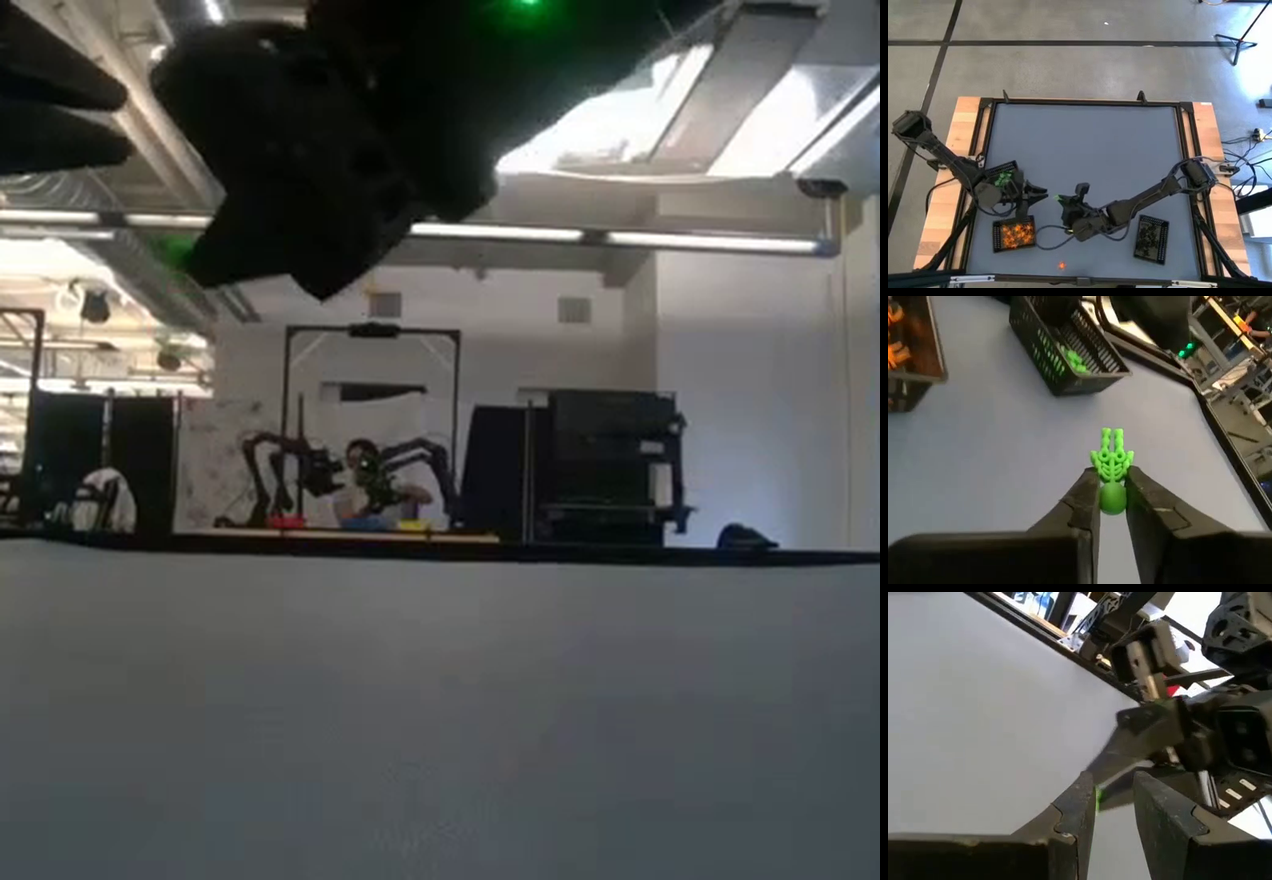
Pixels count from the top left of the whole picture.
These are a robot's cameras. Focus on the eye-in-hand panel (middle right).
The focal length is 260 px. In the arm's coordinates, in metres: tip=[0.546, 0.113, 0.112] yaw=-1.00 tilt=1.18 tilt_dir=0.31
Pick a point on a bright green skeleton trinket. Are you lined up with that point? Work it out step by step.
Bright green skeleton trinket: at (1110, 469)
Going straight down, the gripper lands at: (1110, 482)
Offset right in the picture ≈ -0.003 m
Offset up in the picture ≈ 0.002 m
Picture right, in the arm's axes = (cos(yaw), sin(yaw)) = (cos(-1.00), sin(-1.00)) = (0.540, -0.841)
Picture up, in the arm's axes = (-sin(yaw), cos(yaw)) = (0.841, 0.540)
Move = offset right · picture right + offset up · picture up = -0.003 · (0.540, -0.841) + 0.002 · (0.841, 0.540) = (0.000, 0.004) m
Goal = tip + move = (0.546, 0.113) + (0.000, 0.004) = (0.546, 0.117) m
Length of the move = √(0.000² + 0.004²) = 0.004 m
Lined up (within 0.02 m)? 0.004 < 0.02, so yes
